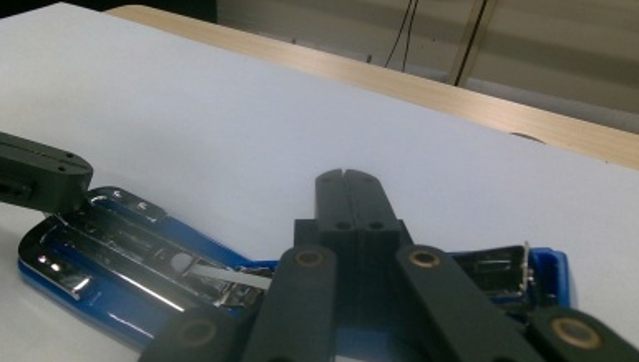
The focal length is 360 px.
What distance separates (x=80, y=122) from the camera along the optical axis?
25.7cm

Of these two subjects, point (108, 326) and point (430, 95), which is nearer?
point (108, 326)

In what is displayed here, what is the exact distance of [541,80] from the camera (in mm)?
1247

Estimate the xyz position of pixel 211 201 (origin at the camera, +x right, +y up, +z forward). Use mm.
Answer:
(-63, -12, 208)

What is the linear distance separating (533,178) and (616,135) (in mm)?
160

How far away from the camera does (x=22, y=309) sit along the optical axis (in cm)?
15.3

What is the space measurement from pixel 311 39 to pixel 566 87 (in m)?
0.936

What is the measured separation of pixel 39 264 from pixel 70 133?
12.9 cm

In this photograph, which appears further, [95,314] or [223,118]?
[223,118]

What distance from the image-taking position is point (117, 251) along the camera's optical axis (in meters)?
0.155

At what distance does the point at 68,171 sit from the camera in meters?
0.146

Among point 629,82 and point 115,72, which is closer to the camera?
point 115,72

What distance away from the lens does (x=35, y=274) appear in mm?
155

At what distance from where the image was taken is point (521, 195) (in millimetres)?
232

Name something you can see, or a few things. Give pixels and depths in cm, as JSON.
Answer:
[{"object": "stapler", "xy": [125, 253], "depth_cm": 15.5}]

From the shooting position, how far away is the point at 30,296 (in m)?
0.157

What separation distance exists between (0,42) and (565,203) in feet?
1.667

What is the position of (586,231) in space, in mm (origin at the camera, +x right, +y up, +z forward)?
(155, -29, 212)
